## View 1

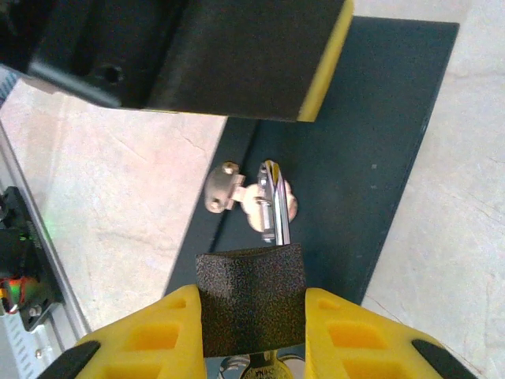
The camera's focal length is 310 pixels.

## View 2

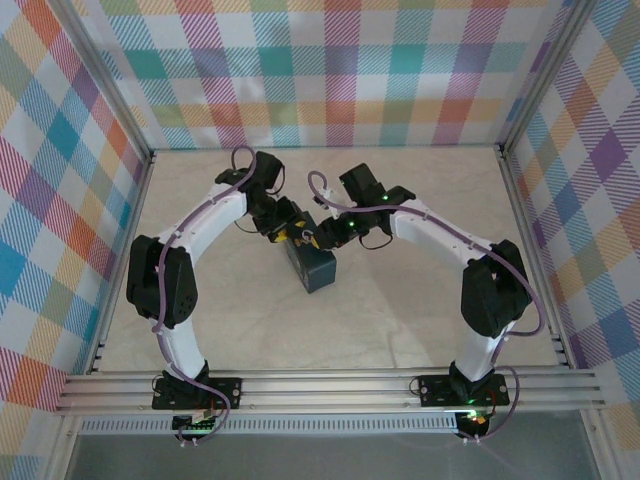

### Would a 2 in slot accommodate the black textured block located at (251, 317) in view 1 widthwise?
yes

